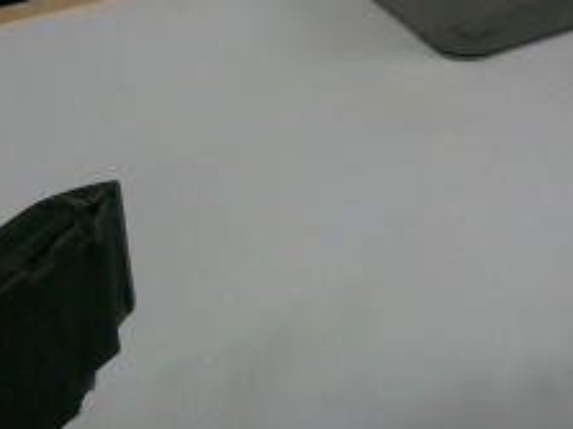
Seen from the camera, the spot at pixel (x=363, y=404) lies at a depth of 6.1 inches.
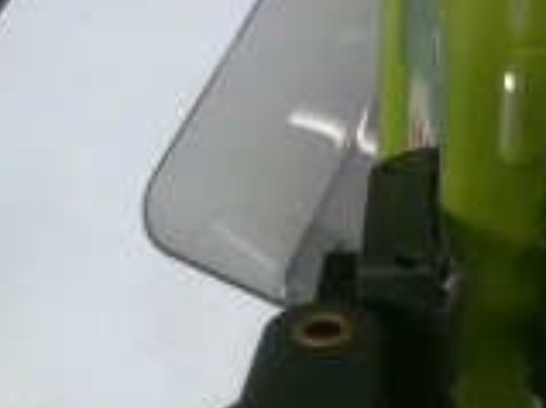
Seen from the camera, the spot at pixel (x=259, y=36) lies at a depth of 10.5 inches.
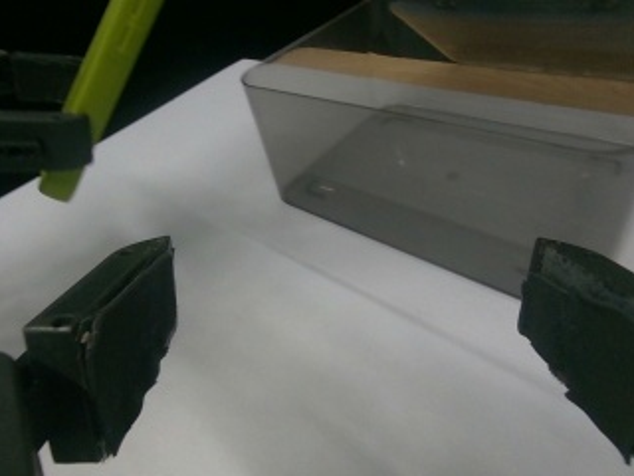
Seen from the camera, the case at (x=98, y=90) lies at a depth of 6.9 inches.
